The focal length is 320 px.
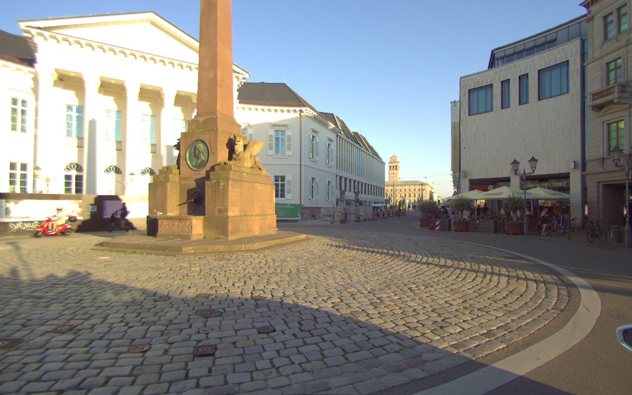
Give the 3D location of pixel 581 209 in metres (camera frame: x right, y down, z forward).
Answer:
(20.25, 0.73, 24.93)

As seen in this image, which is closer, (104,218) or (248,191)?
(248,191)

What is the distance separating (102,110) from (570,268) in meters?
36.4

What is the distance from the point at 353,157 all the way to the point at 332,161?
1257 cm

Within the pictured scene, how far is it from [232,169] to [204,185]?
101 cm

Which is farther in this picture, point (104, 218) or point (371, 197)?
point (371, 197)

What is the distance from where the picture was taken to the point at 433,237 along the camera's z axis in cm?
1463

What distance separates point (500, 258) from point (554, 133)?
22944 mm

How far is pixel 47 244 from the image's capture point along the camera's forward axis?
1051 cm

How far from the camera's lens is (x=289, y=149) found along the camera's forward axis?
38914 millimetres

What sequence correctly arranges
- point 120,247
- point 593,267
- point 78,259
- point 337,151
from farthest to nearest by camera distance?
point 337,151, point 120,247, point 593,267, point 78,259

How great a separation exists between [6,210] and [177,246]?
18.1 metres

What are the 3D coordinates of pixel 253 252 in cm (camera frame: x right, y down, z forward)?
(-177, 138, 885)

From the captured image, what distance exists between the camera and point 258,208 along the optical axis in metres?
11.8

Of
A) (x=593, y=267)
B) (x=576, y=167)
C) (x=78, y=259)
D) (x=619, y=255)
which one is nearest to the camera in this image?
(x=78, y=259)

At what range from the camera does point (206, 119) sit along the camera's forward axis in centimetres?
1139

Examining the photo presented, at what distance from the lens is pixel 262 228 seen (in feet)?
39.0

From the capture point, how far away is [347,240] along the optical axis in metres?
12.2

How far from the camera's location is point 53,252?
8.85m

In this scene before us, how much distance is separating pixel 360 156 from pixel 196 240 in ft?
192

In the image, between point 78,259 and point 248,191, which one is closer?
point 78,259

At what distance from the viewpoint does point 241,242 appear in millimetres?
9248

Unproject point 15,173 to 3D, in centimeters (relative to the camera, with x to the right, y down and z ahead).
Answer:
(-2578, -213, 2759)
